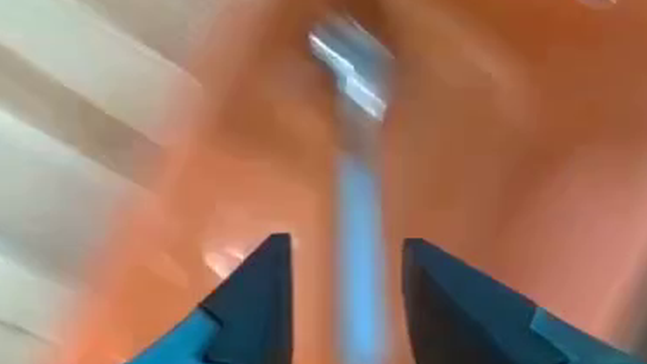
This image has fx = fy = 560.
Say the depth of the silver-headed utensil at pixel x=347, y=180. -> around 220 mm
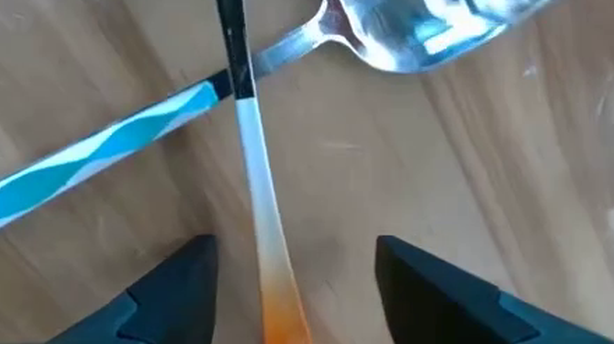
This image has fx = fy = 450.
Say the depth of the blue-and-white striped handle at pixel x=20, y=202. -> around 83 mm
